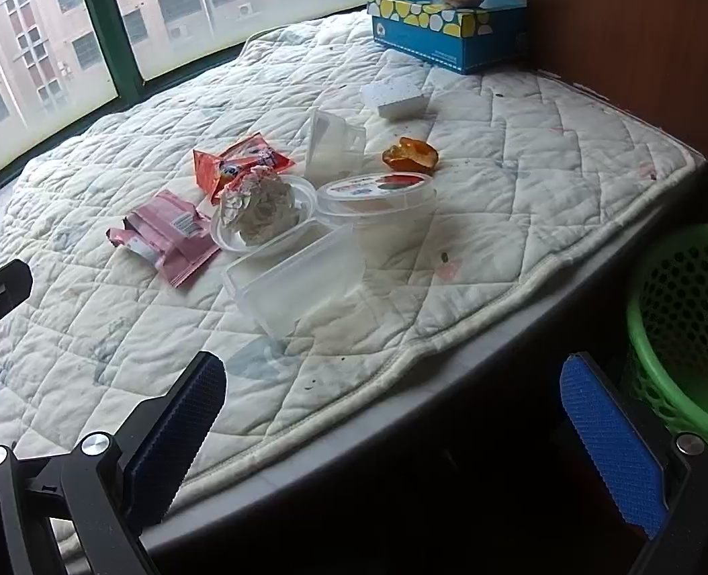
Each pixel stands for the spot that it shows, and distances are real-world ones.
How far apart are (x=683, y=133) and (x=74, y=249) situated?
0.697 m

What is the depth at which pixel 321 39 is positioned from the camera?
660 millimetres

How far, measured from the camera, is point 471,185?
0.338m

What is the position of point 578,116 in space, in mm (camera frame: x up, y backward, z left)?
(188, -386, -250)

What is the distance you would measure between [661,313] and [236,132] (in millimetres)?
568

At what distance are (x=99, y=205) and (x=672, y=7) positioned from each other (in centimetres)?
69.2

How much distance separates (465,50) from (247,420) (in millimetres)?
481

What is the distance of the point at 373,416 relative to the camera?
0.237m

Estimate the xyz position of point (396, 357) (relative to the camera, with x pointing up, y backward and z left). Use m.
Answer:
(-0.042, -0.245, -0.025)

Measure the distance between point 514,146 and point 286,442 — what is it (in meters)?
0.329

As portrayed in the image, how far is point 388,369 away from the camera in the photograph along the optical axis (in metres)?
0.245

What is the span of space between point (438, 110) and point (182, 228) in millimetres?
303

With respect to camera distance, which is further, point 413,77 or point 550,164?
point 413,77

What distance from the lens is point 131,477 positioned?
0.220 feet

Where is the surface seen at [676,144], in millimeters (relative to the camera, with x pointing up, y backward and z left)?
(145, -327, -347)

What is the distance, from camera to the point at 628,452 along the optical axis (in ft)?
0.230

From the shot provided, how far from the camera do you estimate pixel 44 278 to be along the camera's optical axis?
0.367 metres

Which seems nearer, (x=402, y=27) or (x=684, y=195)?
(x=684, y=195)

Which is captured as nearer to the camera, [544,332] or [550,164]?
[544,332]

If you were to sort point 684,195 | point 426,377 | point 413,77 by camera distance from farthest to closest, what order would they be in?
point 413,77
point 684,195
point 426,377

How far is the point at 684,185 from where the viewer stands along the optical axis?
29.5 cm

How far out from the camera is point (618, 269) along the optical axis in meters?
0.291

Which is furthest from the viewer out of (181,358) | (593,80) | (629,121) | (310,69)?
(310,69)
